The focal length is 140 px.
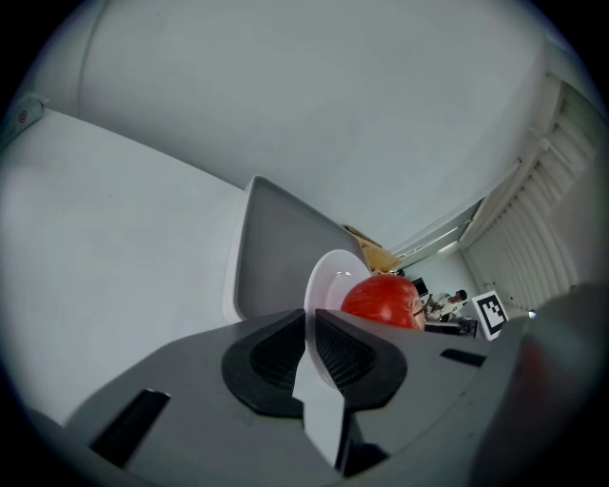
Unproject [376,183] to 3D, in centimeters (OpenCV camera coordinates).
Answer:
(26.9, -23.4, 50.2)

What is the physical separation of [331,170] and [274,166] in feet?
0.582

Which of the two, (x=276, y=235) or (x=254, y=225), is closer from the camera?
(x=254, y=225)

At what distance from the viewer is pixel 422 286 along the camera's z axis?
3591mm

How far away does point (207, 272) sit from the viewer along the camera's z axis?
0.468 feet

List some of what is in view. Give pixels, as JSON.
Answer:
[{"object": "apple", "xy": [383, 301]}]

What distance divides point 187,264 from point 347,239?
1.318ft

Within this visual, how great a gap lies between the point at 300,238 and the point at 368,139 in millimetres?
357

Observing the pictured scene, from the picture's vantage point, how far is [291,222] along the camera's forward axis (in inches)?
10.80

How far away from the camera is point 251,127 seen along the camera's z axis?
26.3 centimetres

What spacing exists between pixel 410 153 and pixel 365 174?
0.191 meters

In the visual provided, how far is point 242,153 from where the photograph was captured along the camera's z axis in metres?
0.309

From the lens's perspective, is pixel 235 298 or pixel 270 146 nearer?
pixel 235 298

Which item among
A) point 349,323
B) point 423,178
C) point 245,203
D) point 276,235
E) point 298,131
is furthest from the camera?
point 423,178

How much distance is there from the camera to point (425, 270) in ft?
12.129

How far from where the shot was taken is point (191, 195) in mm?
169

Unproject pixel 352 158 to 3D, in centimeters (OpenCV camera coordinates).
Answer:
(14.0, -26.1, 39.3)

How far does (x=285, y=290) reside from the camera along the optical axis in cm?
18.6
